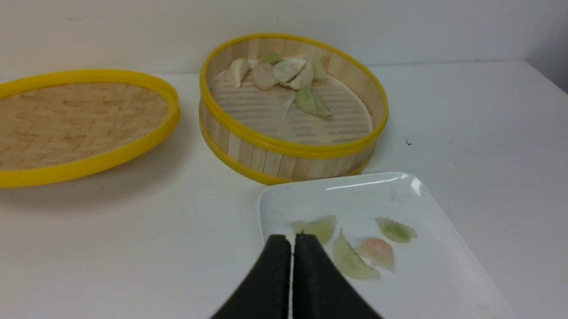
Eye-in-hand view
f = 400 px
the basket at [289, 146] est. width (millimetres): 250
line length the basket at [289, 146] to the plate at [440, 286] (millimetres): 222
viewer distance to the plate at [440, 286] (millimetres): 432
